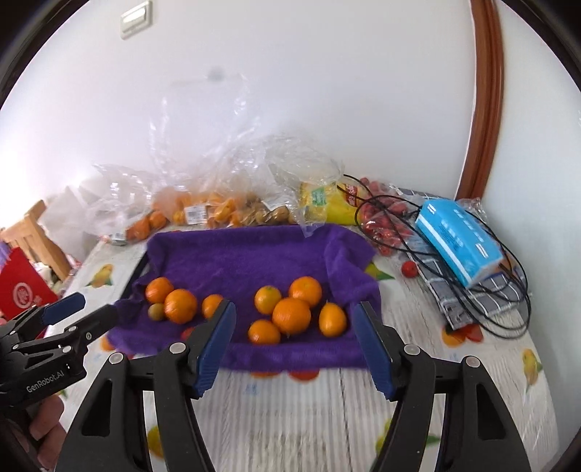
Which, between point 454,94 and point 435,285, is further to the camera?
point 454,94

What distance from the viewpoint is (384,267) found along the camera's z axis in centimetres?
32.7

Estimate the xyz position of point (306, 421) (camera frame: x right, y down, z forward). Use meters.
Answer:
(0.012, 0.174, 0.175)

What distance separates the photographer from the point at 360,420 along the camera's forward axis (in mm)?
170

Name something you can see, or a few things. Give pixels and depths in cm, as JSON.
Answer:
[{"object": "blue packet", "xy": [459, 241], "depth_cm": 26.9}, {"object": "purple towel", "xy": [247, 262], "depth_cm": 34.3}]

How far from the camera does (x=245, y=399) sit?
0.634ft

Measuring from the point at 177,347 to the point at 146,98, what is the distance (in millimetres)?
537

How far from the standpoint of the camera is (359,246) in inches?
13.01

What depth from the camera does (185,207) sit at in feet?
1.35

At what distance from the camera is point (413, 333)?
240 mm

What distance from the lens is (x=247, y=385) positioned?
0.677 feet

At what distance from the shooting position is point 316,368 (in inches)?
8.46

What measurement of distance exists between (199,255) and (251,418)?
0.884 ft

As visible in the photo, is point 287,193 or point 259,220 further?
point 259,220

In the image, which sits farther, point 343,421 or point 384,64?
point 384,64

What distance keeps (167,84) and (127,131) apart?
16.1 cm

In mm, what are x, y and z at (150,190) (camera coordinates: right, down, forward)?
(-229, -91, 297)

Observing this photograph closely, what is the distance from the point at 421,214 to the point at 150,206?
45.8 cm
